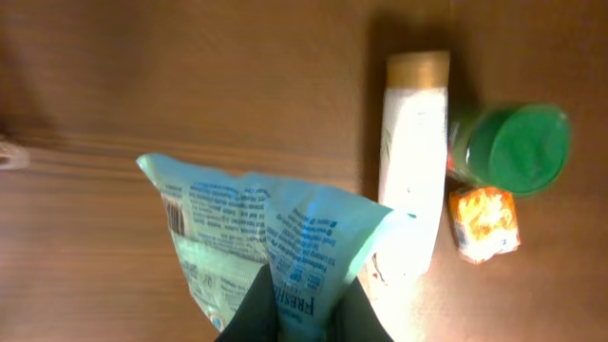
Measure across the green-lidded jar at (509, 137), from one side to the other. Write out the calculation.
True span ≈ 6.6 cm
Edge pixels: (509, 105), (509, 191)
Span in pixels = 191 - 105 = 86 px
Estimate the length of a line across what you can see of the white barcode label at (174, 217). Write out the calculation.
True span ≈ 1.3 cm
Edge pixels: (171, 199), (178, 233)
Span in pixels = √((178 - 171)² + (233 - 199)²) = 35 px
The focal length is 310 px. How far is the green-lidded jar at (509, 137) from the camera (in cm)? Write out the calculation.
Distance from the camera = focal length × true span / span in pixels = 310 × 6.6 / 86 = 23.8 cm
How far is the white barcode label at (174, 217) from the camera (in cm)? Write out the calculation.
Distance from the camera = focal length × true span / span in pixels = 310 × 1.3 / 35 = 11.5 cm
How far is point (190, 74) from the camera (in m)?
0.25
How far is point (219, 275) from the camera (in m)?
0.11
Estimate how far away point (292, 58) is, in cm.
25.9
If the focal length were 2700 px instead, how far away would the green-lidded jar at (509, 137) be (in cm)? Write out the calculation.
Distance from the camera = focal length × true span / span in pixels = 2700 × 6.6 / 86 = 207.2 cm
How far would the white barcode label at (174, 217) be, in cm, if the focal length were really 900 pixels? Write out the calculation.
Distance from the camera = focal length × true span / span in pixels = 900 × 1.3 / 35 = 33.4 cm
